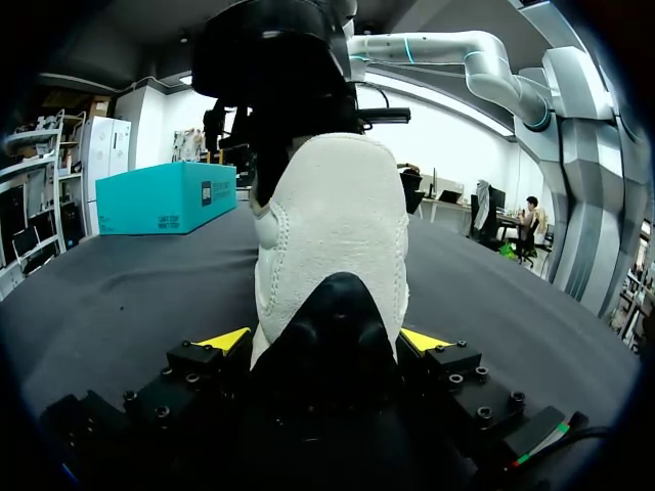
* **depth reading for the surface at column 421, row 124 (cm):** 288
* **lens-to-surface at column 215, row 170 distance (cm):** 47
* **the surface at column 454, row 202 compared to the surface at column 300, row 330, nearer:** surface at column 300, row 330
* **dist the surface at column 200, row 113 to the surface at column 296, row 326 (cm):** 385
* **larger camera distance the surface at column 403, row 348 or the surface at column 200, row 113:** surface at column 200, row 113
